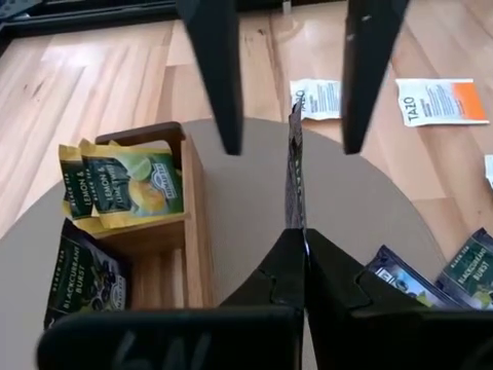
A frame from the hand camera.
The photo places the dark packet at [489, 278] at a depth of 241mm.
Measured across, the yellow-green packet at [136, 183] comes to 66mm.
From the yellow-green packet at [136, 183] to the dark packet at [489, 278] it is 271mm.
